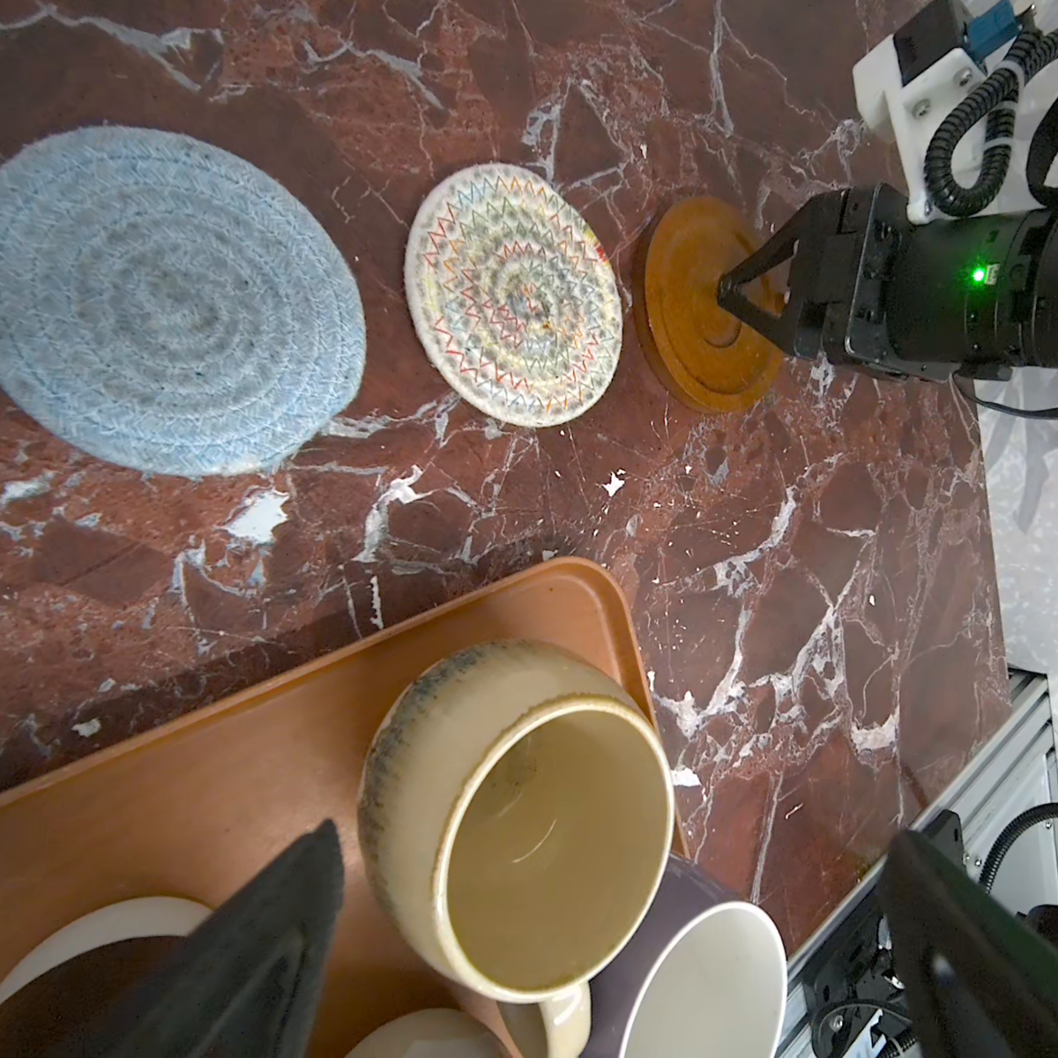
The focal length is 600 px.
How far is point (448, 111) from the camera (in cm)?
25.2
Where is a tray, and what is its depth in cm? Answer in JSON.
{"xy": [40, 835], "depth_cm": 17.9}
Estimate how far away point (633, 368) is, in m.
0.31
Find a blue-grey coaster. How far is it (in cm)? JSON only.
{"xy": [157, 292], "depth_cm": 19.2}
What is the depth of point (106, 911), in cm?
18.4
